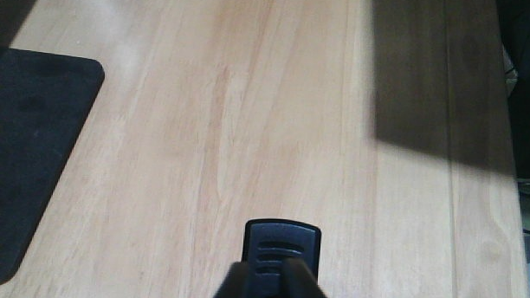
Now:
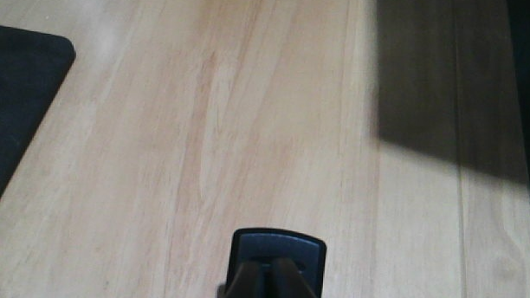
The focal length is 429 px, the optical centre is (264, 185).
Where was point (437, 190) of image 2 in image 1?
[430, 183]
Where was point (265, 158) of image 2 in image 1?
[274, 161]
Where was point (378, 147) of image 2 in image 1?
[376, 147]
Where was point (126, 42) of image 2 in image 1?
[149, 62]
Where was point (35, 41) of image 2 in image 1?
[69, 64]
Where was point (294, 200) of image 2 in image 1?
[301, 197]
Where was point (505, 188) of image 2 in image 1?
[492, 179]
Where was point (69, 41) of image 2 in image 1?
[99, 63]
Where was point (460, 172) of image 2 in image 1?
[451, 167]
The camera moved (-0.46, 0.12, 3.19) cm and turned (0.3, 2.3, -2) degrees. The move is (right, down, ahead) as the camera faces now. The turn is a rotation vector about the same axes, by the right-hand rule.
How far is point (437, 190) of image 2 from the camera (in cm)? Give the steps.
In image 1: (430, 183)
Lens distortion: small
With the camera's turn undone = (430, 183) rotated by (-0.3, -2.3, 2) degrees = (410, 191)
Parallax in x = 410 − 437 = -27 px
Pixels from centre = 410 − 264 = 146 px
Depth = (focal length × move right − pixels from centre × move ahead) ÷ parallax = (429 × (-0.46) − 146 × 3.19) ÷ (-27) = (-197.34 − 465.74) ÷ (-27) = -663.08 ÷ (-27) = 24.6 cm
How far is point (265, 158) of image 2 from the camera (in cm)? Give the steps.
In image 1: (274, 161)
Lens distortion: small
With the camera's turn undone = (274, 161) rotated by (-0.3, -2.3, 2) degrees = (258, 163)
Parallax in x = 258 − 265 = -7 px, too small to triangulate
Depth ≈ 25.1 cm
